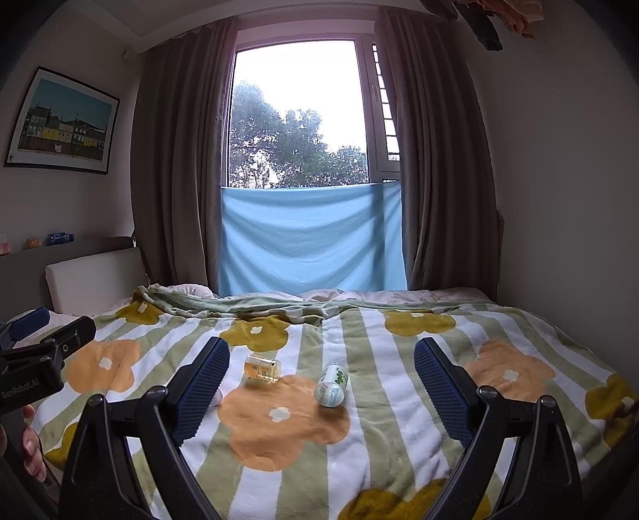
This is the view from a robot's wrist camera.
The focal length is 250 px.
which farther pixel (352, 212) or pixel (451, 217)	pixel (352, 212)
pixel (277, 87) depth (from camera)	122.2 cm
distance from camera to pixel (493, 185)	104.4 cm
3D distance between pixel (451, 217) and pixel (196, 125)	145.6 cm
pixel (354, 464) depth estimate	30.4 cm
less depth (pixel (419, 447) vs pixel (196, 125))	pixel (419, 447)
